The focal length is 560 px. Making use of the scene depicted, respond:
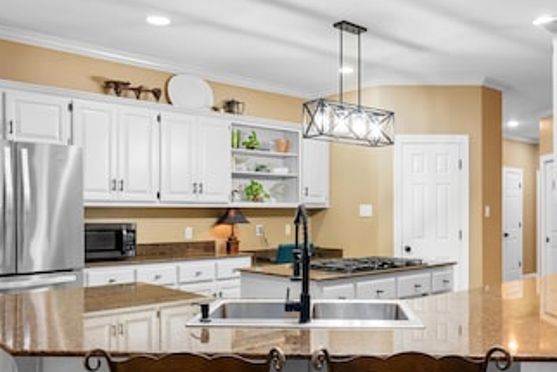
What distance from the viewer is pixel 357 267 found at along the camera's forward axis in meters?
4.17

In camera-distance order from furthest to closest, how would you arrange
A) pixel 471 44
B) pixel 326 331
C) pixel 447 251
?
pixel 447 251 → pixel 471 44 → pixel 326 331

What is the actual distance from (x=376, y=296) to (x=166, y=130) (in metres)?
2.38

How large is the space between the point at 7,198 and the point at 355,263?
2.55m

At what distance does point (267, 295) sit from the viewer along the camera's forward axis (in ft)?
12.9

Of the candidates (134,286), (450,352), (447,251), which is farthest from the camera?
(447,251)

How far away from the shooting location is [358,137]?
4.10 m

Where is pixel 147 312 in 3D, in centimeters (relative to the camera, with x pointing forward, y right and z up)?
(225, -52, -51)

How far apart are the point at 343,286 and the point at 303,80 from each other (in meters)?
2.69

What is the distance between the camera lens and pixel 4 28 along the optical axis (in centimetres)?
442

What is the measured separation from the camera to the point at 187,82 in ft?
17.8

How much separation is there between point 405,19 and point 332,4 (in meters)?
0.63

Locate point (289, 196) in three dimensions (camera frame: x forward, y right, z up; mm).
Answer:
(6234, 137, -122)

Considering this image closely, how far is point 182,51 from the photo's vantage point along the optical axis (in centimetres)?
496

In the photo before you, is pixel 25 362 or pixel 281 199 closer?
pixel 25 362

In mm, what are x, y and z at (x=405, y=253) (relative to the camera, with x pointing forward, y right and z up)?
(5859, 1361, -722)

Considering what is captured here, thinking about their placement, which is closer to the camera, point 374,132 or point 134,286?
point 134,286

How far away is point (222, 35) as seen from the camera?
14.8ft

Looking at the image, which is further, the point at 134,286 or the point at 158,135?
the point at 158,135

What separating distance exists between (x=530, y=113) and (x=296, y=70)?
3822 millimetres

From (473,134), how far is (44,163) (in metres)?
4.12

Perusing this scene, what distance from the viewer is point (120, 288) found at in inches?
115

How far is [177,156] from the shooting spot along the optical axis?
5159 mm
